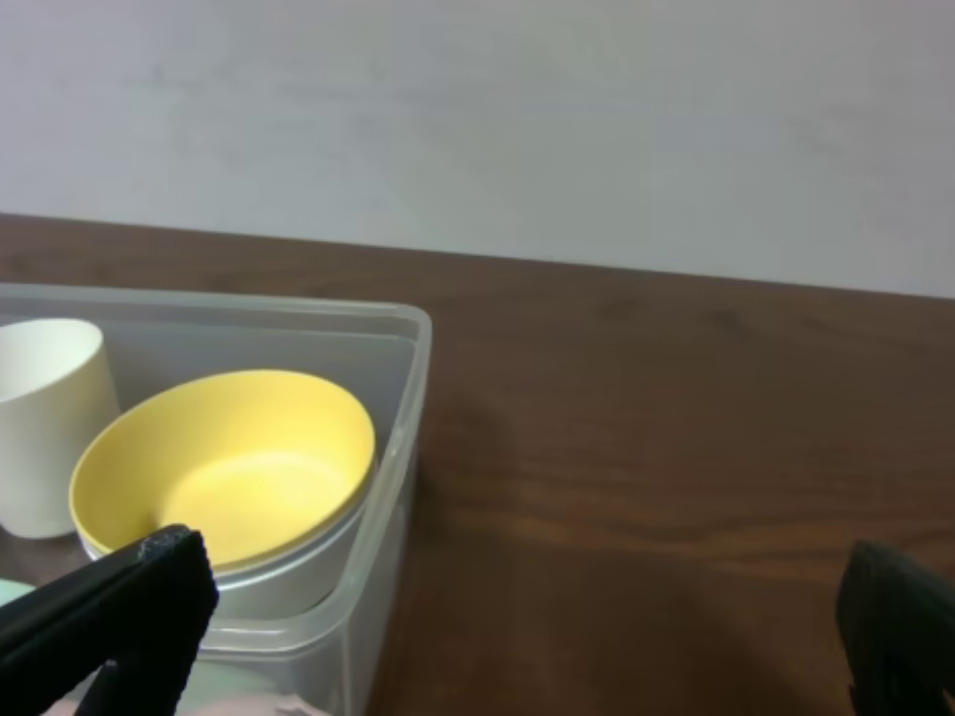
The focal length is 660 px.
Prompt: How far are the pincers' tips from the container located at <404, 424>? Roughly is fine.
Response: 16 cm

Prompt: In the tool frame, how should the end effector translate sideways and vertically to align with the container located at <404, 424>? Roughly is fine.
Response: 4 cm to the left / 6 cm down

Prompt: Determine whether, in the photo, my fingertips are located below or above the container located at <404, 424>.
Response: below

